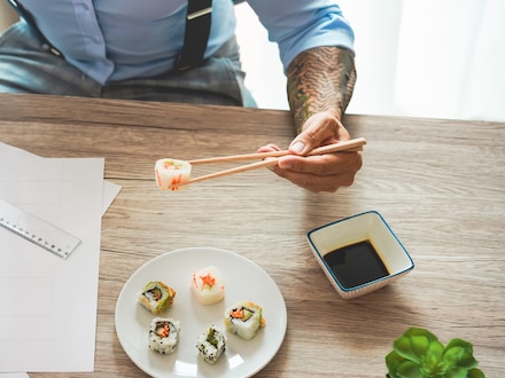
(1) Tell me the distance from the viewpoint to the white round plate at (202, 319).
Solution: 106.4 cm
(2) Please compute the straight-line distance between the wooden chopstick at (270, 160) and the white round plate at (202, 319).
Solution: 18.8 cm
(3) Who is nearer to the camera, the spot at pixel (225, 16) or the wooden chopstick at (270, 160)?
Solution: The wooden chopstick at (270, 160)
